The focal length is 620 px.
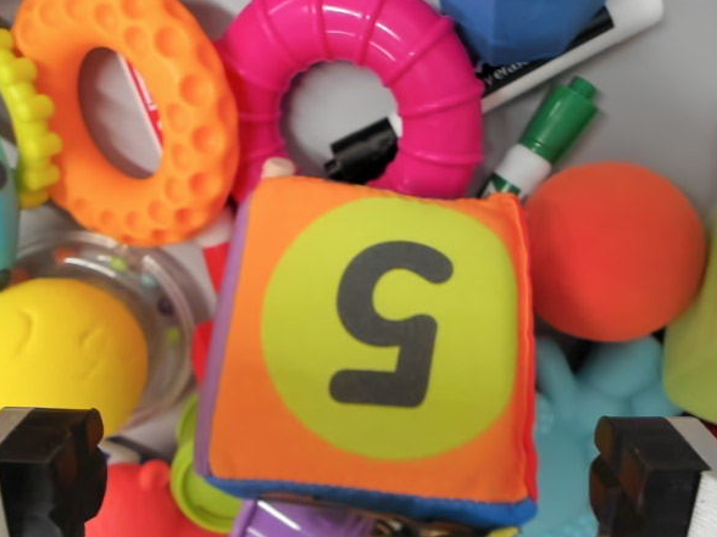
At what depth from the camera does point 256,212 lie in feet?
0.513

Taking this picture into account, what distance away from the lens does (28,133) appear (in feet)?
0.652

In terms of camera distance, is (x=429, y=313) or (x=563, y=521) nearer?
(x=429, y=313)

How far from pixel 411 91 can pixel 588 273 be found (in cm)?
7.7

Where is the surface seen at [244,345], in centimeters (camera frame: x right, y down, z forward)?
(-2.6, 1.8, 14.4)

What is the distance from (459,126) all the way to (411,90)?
18 mm

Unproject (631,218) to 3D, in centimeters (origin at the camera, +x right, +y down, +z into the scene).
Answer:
(8.1, -1.5, 18.6)

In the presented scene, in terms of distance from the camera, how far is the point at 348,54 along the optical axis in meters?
0.192

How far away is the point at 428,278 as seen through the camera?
0.146 m

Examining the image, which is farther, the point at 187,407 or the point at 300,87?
the point at 187,407

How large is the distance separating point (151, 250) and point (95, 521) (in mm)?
99

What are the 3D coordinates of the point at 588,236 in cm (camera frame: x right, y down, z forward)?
(7.0, -1.0, 18.9)

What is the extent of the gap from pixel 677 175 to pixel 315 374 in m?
0.167

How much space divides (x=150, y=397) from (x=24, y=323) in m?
0.066

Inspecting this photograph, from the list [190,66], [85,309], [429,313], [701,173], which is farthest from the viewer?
[701,173]

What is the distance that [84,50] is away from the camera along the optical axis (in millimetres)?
202

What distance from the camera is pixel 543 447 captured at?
0.707 feet

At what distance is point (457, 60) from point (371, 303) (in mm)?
85

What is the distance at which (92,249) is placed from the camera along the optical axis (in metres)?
0.234

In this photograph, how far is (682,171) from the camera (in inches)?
9.03

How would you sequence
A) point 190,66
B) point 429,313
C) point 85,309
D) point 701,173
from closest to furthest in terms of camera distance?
1. point 429,313
2. point 190,66
3. point 85,309
4. point 701,173

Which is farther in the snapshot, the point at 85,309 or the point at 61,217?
the point at 61,217

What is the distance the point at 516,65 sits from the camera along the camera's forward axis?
206mm
